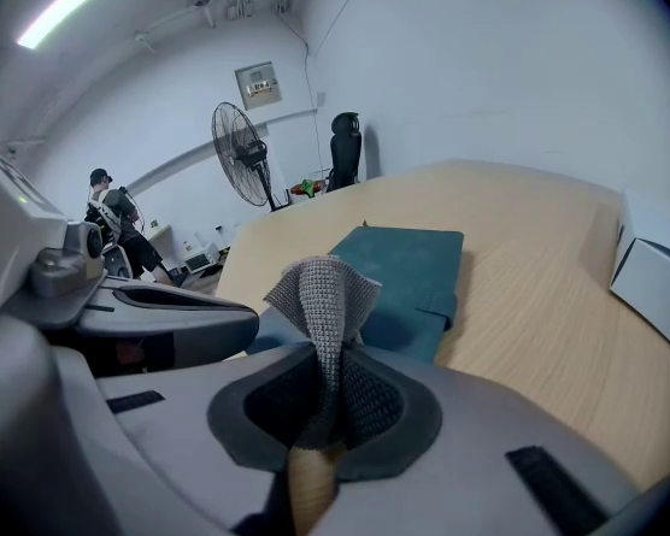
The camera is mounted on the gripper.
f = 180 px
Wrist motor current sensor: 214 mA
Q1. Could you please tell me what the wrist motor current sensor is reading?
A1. The wrist motor current sensor is reading 214 mA.

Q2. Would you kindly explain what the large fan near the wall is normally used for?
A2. It is normally used to move air around and keep people cool.

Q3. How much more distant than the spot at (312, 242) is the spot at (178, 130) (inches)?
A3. 41.9 inches.

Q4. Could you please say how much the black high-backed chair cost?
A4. Sorry, the photo can't tell me that.

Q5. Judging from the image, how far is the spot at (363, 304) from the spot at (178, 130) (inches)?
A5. 107.3 inches.

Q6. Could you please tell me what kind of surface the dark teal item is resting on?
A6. A light wood-grain tabletop.

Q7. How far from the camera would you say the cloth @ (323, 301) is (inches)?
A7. 3.9 inches.

